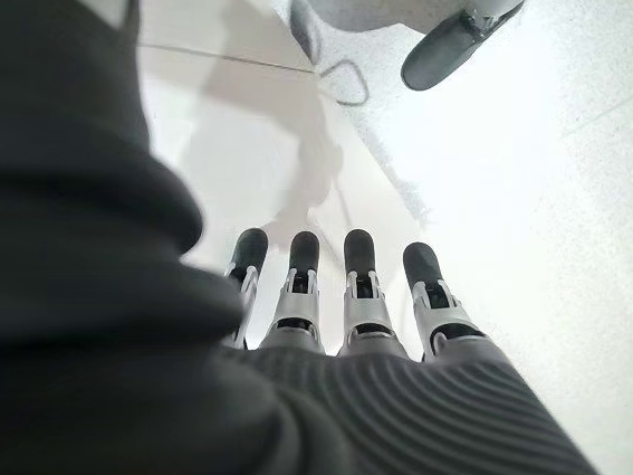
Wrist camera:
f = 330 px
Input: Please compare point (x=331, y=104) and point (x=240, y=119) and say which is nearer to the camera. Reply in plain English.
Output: Point (x=240, y=119) sits closer.
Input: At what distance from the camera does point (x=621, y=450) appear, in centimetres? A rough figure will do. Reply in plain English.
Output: Point (x=621, y=450) sits about 70 cm away.
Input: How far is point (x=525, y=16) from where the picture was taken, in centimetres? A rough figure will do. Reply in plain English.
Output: Around 47 cm.
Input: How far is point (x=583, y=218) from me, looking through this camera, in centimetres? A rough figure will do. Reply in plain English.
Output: It's 55 cm away.
